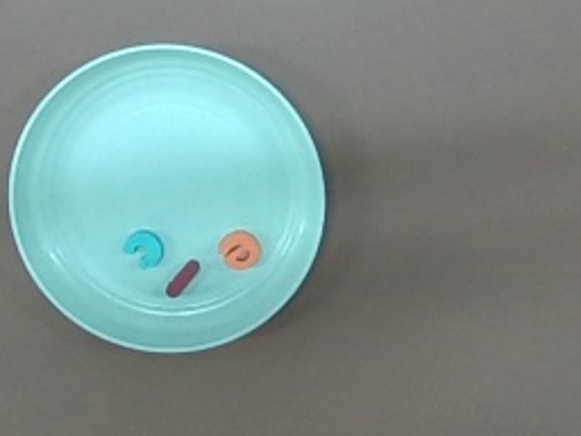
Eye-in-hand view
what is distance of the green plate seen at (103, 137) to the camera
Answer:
approximately 0.561 m
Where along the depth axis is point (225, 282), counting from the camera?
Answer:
approximately 0.584 m
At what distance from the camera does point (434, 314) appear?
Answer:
approximately 0.600 m
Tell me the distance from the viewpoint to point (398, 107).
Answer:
approximately 0.565 m
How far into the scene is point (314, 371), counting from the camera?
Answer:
approximately 0.608 m
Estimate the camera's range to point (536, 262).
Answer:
approximately 0.592 m
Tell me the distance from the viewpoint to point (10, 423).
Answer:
approximately 0.614 m
